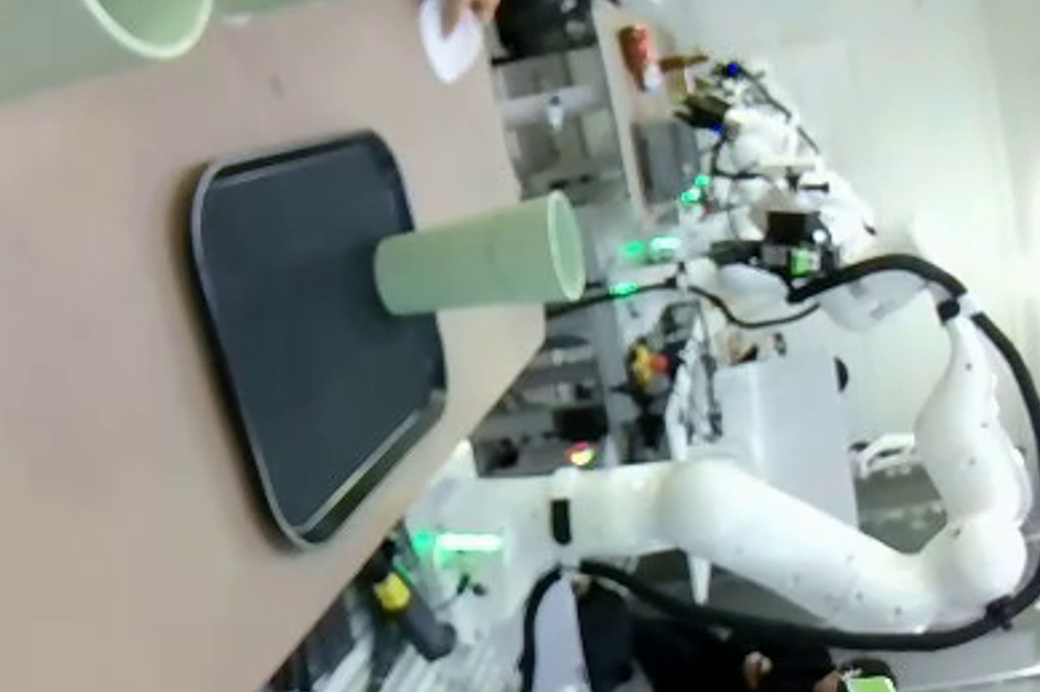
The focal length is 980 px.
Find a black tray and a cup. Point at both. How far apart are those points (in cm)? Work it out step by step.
Black tray: pixel (335, 383), depth: about 71.9 cm
Cup: pixel (514, 255), depth: about 75.0 cm
Gap in the image plane: about 16.6 cm
Depth gap = 75.0 - 71.9 = 3.1 cm
Straight-line distance = sqrt(gap in the image plane^2 + depth gap^2) = sqrt(16.6^2 + 3.1^2) = 16.9 cm
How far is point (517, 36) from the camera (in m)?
3.415
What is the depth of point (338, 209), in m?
0.756
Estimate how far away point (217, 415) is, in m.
0.574
